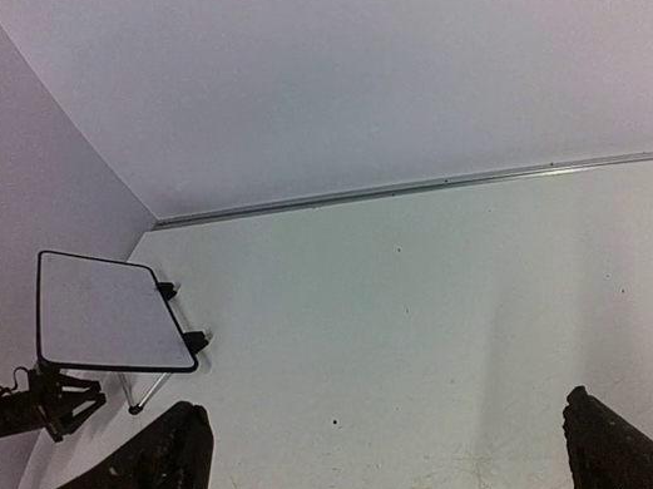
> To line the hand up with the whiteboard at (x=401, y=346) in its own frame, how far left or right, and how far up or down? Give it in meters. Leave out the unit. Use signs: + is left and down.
-0.017, 0.234
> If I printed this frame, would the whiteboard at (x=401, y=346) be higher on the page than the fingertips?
yes
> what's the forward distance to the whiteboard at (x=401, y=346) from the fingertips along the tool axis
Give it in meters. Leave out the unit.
0.270
